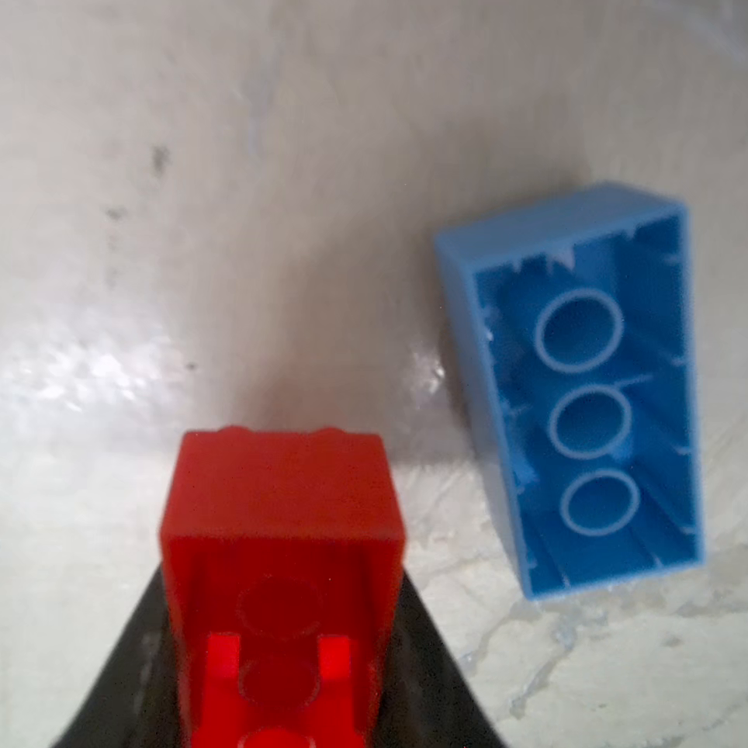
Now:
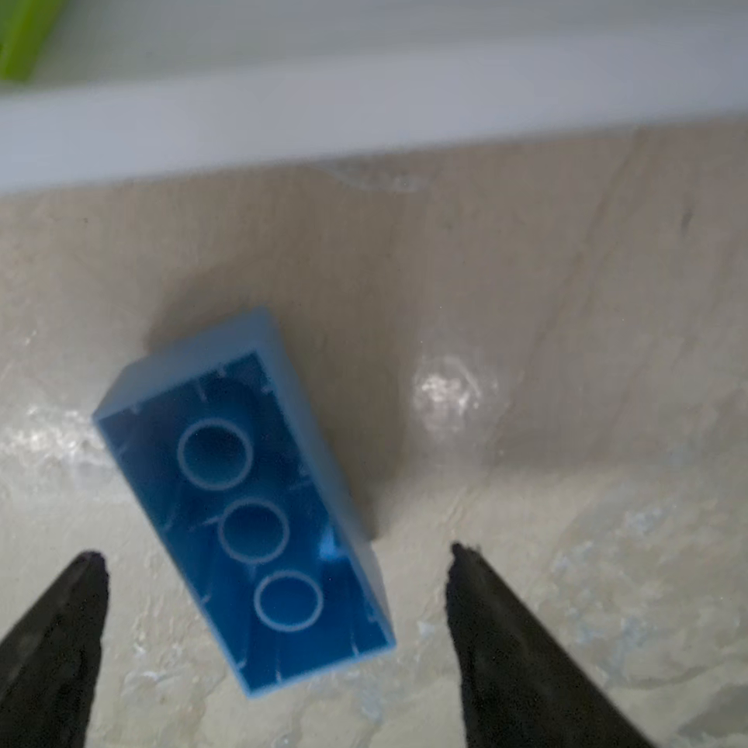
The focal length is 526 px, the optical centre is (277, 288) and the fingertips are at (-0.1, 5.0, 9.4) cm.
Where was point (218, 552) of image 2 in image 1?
[536, 443]
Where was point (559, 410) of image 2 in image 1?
out of view
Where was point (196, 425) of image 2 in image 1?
[569, 295]
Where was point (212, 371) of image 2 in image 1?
[619, 231]
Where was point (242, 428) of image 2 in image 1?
[617, 304]
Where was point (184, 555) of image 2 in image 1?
[510, 440]
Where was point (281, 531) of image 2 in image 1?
[619, 425]
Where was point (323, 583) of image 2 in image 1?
[641, 488]
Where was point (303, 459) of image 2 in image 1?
[686, 346]
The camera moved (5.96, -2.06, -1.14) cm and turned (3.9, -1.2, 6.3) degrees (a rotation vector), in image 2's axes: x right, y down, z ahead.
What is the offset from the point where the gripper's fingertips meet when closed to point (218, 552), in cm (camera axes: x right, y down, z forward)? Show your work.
Match in image 1: (536, 443)
Lens distortion: small
Corrected for the turn = (536, 443) rotated by (-3.9, 1.2, -6.3) degrees = (573, 453)
Shift in x = 573 - 218 = 355 px
Pixels from centre = 573 - 277 = 296 px
Depth = (focal length * move right - pixels from centre * move ahead) / shift = (526 * 5.96 - 296 * (-1.14)) / 355 = (3134.96 - (-337.44)) / 355 = 3472.4 / 355 = 9.8 cm
Right of the camera: about -1.1 cm
Down from the camera: about 4.6 cm
From the fingertips = (right, down, depth) - fingertips = (-1.1, 4.6, 9.8) - (-0.1, 5.0, 9.4) = (-1.0, -0.4, 0.4) cm
Would the fingertips close on that exact spot? maybe
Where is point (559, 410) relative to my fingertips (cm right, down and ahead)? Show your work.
Match in image 1: out of view, so can't triangulate
Depth: about 11.2 cm
Right of the camera: about 6.0 cm
Down from the camera: about 2.4 cm
From the fingertips = (right, down, depth) - fingertips = (6.0, 2.4, 11.2) - (-0.1, 5.0, 9.4) = (6.1, -2.6, 1.8) cm
Would the fingertips close on that exact spot? no
